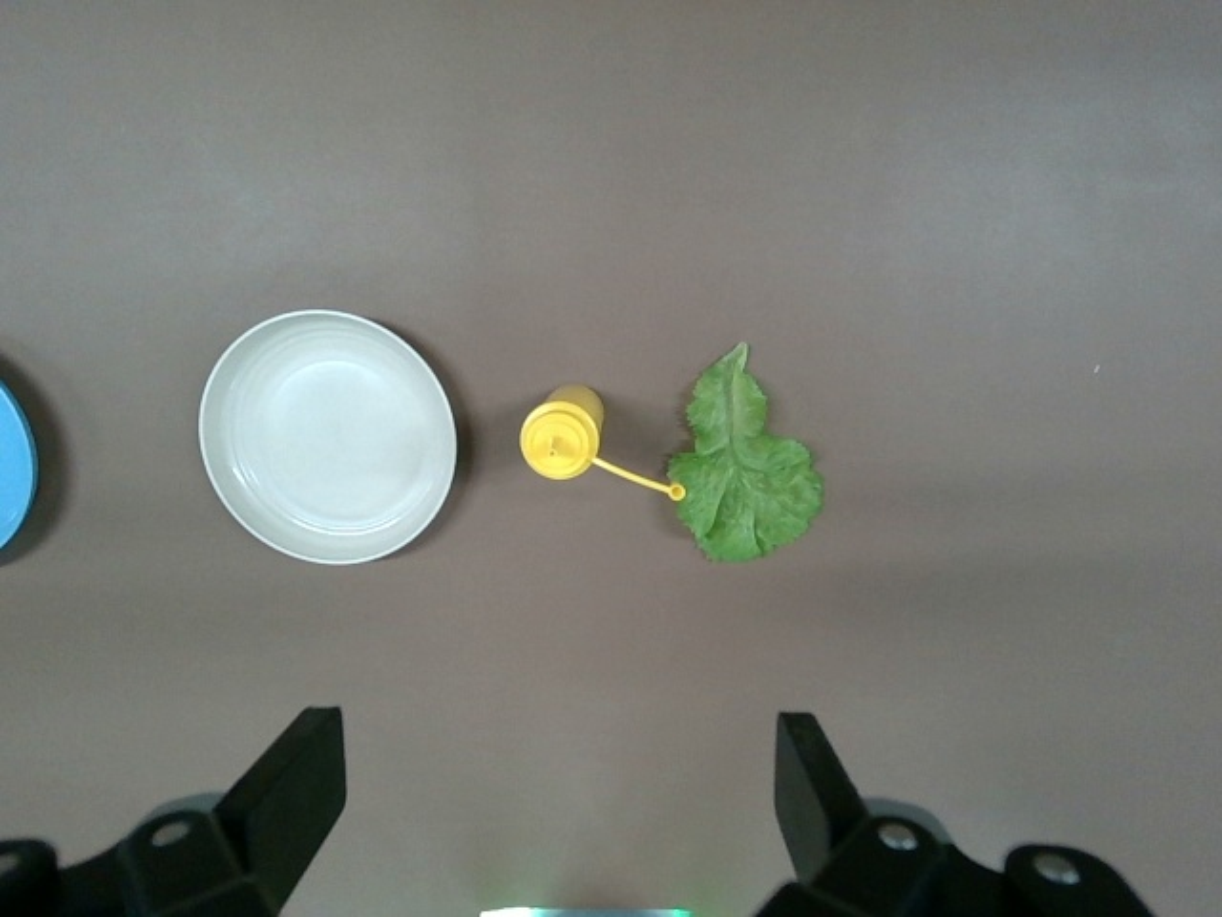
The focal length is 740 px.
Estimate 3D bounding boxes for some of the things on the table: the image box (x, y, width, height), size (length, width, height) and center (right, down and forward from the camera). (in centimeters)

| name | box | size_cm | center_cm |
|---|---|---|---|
| yellow plastic cup | [519, 384, 166, 117] | [9.6, 4.7, 16.5] | [-0.3, -2.3, 50.2] |
| green leaf | [668, 344, 155, 218] | [15.0, 10.9, 2.1] | [9.6, 0.5, 57.9] |
| white plate | [199, 311, 257, 253] | [19.4, 19.0, 2.1] | [-22.0, -1.5, 58.0] |

